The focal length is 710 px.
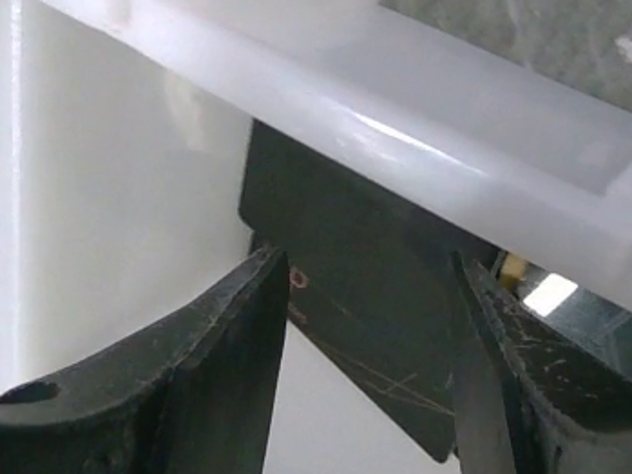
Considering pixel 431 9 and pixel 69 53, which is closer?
pixel 69 53

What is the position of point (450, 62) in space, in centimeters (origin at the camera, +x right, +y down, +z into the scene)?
(2.9, -3.8, 14.9)

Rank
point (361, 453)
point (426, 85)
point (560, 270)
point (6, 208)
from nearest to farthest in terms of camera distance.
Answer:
point (560, 270), point (426, 85), point (6, 208), point (361, 453)

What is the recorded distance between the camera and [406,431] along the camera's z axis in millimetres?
191

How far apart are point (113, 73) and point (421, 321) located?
0.303 ft

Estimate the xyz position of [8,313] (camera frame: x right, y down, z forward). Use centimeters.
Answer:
(-6.9, 1.7, 16.9)

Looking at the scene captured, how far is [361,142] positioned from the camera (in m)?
0.098

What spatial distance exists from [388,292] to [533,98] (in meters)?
0.064

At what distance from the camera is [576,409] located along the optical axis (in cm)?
7.0

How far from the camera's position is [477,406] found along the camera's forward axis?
9.1cm

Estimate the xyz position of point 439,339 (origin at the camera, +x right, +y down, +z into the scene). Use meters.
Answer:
(0.031, 0.025, 0.177)

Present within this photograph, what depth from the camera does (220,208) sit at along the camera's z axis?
8.06 inches

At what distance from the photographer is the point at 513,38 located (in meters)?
0.156

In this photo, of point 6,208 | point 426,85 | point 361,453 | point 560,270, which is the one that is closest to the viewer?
point 560,270

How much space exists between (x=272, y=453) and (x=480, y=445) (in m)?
0.097

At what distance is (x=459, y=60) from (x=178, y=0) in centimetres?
6.7

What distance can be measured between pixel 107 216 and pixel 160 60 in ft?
0.213

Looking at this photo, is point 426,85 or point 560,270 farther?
point 426,85

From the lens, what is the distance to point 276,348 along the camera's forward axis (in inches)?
5.36

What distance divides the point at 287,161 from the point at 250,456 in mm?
93

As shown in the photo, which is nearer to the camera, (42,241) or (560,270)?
(560,270)

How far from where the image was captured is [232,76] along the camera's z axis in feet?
0.350

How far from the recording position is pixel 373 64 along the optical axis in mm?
134
